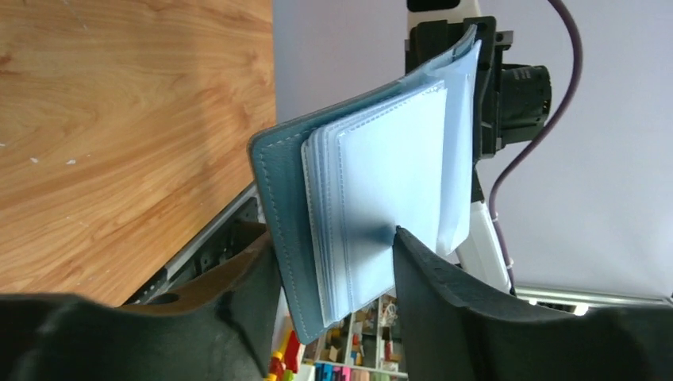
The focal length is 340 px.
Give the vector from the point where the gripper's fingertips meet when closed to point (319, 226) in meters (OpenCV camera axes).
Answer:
(-0.006, -0.007, -0.036)

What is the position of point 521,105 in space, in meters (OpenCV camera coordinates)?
(0.167, -0.083, 0.318)

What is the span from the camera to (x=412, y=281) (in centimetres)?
8.9

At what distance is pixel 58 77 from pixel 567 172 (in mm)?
826

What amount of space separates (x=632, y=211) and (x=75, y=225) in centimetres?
95.5

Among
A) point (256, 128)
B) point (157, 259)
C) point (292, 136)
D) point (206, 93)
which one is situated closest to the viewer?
point (292, 136)

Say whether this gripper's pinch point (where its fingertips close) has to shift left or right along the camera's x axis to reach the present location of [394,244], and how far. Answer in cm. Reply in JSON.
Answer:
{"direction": "right", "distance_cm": 2.1}

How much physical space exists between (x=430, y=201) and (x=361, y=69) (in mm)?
595

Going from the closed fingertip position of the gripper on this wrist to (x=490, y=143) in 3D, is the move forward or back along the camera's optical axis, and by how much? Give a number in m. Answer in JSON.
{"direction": "forward", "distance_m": 0.102}

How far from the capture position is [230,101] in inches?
19.33

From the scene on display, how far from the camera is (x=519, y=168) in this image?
0.726 m

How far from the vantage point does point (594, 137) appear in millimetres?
684

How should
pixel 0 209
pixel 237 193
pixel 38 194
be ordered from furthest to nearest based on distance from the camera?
pixel 237 193
pixel 38 194
pixel 0 209

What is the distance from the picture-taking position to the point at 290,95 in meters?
0.723

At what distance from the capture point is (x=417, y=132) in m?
0.129

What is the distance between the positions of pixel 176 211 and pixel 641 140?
0.845 m

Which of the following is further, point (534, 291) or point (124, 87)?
point (534, 291)

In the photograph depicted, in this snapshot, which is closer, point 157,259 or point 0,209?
point 0,209

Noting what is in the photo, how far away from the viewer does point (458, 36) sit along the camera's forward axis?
248 mm

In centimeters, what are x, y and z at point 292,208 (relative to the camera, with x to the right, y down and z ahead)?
(-1.6, 0.4, 10.7)

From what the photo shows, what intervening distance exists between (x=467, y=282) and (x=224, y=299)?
0.058 metres

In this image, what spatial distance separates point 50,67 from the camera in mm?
224

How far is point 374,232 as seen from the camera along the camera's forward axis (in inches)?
5.07

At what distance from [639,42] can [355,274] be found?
78.0 cm

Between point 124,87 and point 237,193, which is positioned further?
point 237,193

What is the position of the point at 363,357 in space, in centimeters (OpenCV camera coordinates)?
(25.9, 200.8, 419.3)

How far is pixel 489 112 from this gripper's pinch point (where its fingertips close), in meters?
0.167
